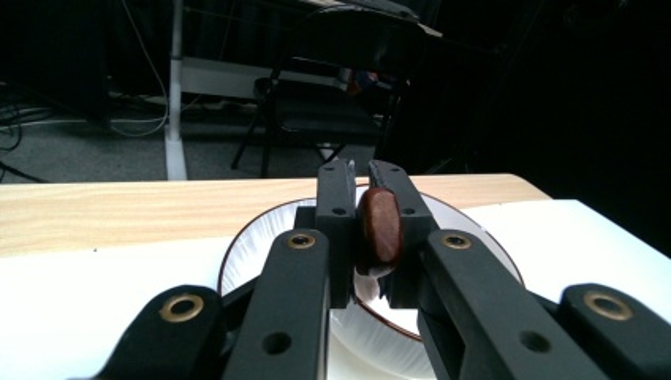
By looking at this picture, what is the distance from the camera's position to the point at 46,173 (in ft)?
3.73

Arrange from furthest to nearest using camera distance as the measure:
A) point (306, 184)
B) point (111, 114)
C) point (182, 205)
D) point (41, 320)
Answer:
point (111, 114)
point (306, 184)
point (182, 205)
point (41, 320)

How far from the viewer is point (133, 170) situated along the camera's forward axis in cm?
126.8

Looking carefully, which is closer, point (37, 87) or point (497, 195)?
point (497, 195)

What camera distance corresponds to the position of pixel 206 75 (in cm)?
135.9

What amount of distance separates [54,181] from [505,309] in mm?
1425

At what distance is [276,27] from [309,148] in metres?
0.58

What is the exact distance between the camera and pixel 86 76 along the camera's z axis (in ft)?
4.23

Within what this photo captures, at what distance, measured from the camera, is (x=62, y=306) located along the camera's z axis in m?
0.18

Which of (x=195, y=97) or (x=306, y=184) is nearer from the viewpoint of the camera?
(x=306, y=184)

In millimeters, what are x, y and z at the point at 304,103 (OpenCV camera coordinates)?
(-101, -283, 1123)

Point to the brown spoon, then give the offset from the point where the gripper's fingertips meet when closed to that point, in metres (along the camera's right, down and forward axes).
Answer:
[380, 230], offset (0.000, 0.007, -0.032)

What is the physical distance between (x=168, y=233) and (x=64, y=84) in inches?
56.44

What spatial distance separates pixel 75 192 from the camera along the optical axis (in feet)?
0.90

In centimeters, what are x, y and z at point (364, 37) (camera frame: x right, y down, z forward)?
(7.7, -40.4, 90.5)

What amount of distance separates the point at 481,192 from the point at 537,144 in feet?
2.25

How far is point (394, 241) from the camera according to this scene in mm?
78

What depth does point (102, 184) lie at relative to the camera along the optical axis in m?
0.29
